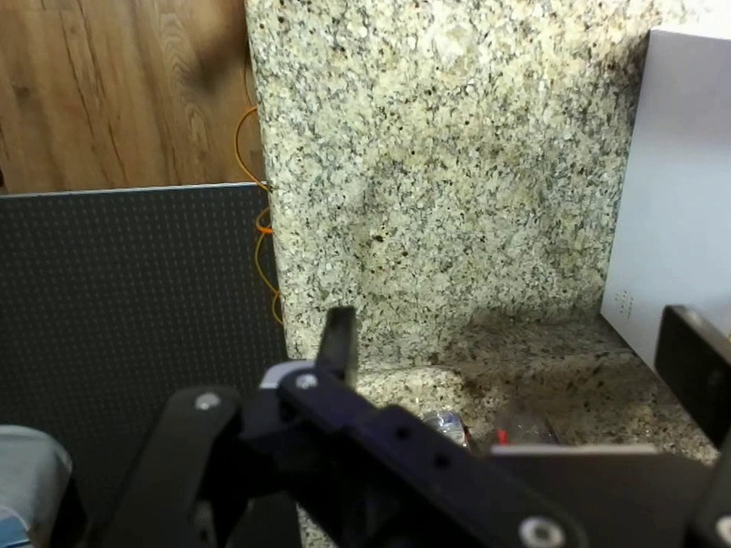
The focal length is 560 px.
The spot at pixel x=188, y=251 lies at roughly 1626 millimeters from the camera.
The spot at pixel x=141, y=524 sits 82 millimeters from the camera.
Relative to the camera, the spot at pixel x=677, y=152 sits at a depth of 605 millimeters.
